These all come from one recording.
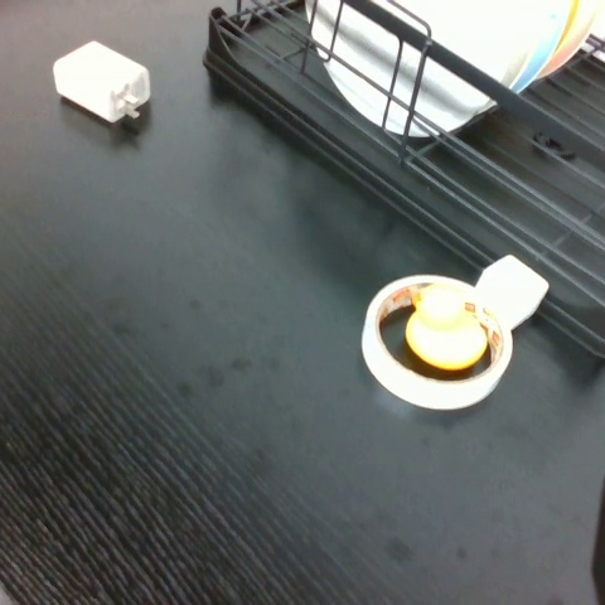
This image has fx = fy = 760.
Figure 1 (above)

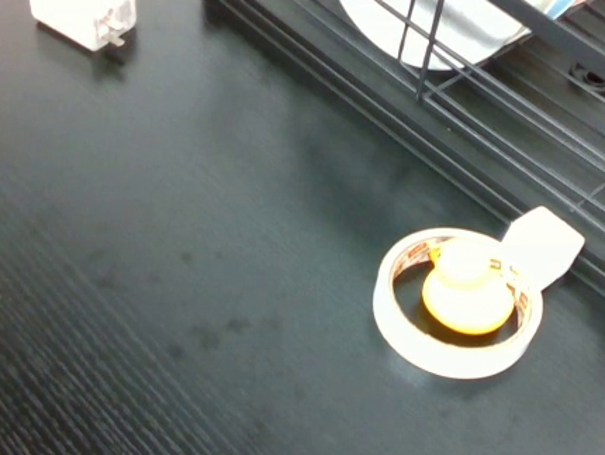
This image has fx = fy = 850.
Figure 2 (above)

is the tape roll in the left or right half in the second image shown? right
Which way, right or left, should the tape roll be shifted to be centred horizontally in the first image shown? left
